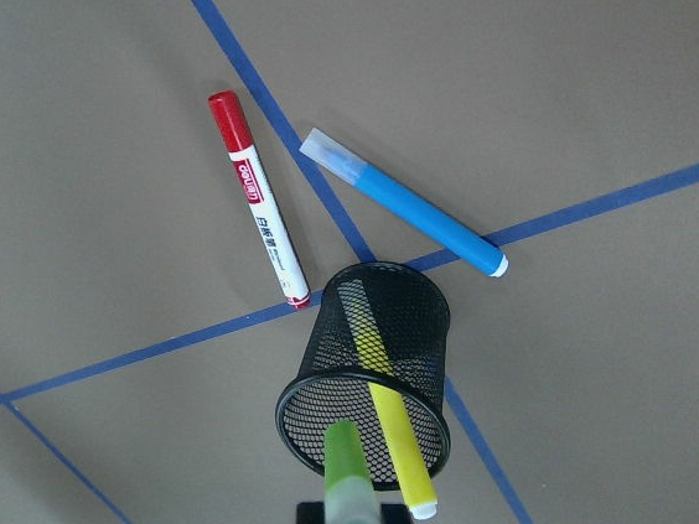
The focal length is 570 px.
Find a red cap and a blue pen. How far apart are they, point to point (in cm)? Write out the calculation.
Red cap: pixel (223, 103), depth ≈ 30.6 cm
Blue pen: pixel (320, 146), depth ≈ 30.8 cm
Offset across the image ≈ 5.7 cm
Depth offset = 30.8 − 30.6 = 0.2 cm
Total distance = √(offset across the image² + depth offset²) = √(5.7² + 0.2²) = 5.7 cm
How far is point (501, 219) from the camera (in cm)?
31.5
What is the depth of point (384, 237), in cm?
33.9
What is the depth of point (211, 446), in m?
0.494
